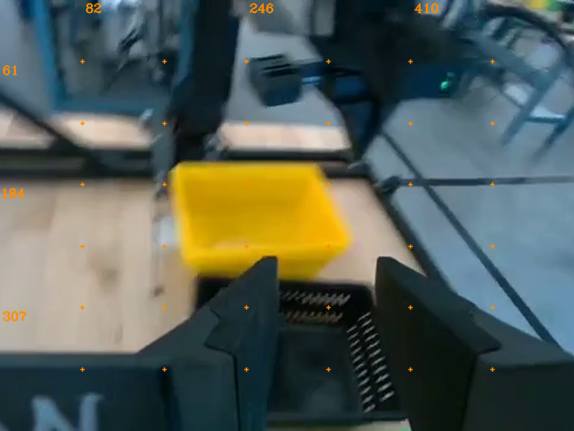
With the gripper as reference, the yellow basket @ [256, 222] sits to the left.
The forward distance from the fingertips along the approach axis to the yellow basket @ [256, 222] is 31.4 cm.
